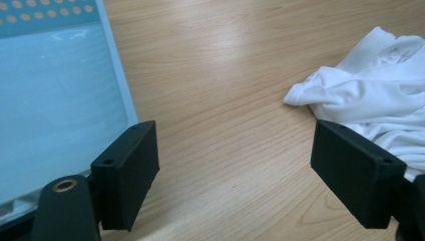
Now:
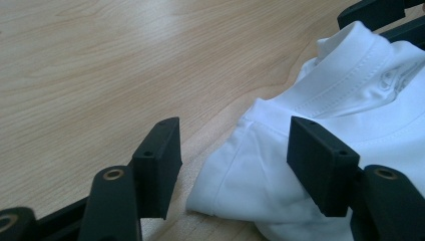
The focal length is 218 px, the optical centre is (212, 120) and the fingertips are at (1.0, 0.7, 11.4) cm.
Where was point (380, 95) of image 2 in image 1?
[387, 62]
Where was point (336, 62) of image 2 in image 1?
[362, 45]
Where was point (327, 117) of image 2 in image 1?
[357, 71]
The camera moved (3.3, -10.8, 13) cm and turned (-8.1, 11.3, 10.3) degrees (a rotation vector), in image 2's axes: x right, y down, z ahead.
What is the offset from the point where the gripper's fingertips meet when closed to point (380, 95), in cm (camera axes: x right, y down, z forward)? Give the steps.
Match in image 1: (387, 62)
Lens distortion: small
With the camera's turn undone = (387, 62) rotated by (8.1, -11.3, -10.3) degrees = (318, 12)
Disparity in y = 12 - 95 = -83 px
Pixels from centre = 12 - 120 = -108 px
Depth = (focal length * move down - pixels from centre * move ahead) / disparity = (218 * (-10.8) - (-108) * 13) / (-83) = (-2354.4 - (-1404)) / (-83) = -950.4 / (-83) = 11.5 cm
Right of the camera = (x - centre x) * depth / focal length = (380 - 212) * 11.5 / 218 = 8.9 cm
Down from the camera = (y - centre y) * depth / focal length = (95 - 120) * 11.5 / 218 = -1.3 cm
Offset = (right, down, depth) - fingertips = (8.9, -1.3, 11.5) - (1.0, 0.7, 11.4) = (7.9, -2.0, 0.1) cm
Between the fingers? no
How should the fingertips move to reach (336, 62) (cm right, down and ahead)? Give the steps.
Match in image 1: (362, 45)
Lens distortion: small
With the camera's turn undone = (362, 45) rotated by (8.1, -11.3, -10.3) degrees = (296, -3)
Disparity in y = -3 - 62 = -65 px
Pixels from centre = -3 - 120 = -123 px
Depth = (focal length * move down - pixels from centre * move ahead) / disparity = (218 * (-10.8) - (-123) * 13) / (-65) = (-2354.4 - (-1599)) / (-65) = -755.4 / (-65) = 11.6 cm
Right of the camera = (x - centre x) * depth / focal length = (336 - 212) * 11.6 / 218 = 6.6 cm
Down from the camera = (y - centre y) * depth / focal length = (62 - 120) * 11.6 / 218 = -3.1 cm
Offset = (right, down, depth) - fingertips = (6.6, -3.1, 11.6) - (1.0, 0.7, 11.4) = (5.6, -3.8, 0.2) cm
Between the fingers? no
